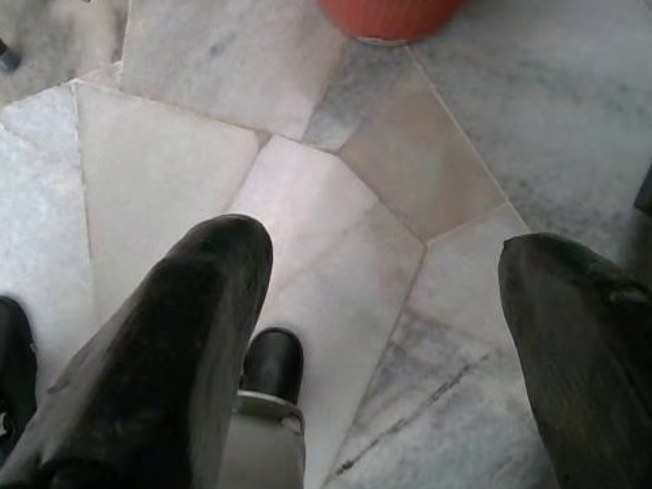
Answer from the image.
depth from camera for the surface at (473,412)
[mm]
approximately 652 mm
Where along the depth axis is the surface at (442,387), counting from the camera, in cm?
approximately 65.2 cm
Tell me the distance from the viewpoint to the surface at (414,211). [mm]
approximately 654 mm
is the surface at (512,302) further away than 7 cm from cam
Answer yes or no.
yes
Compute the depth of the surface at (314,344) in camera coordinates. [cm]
approximately 65.0 cm
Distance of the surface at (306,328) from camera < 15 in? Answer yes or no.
no
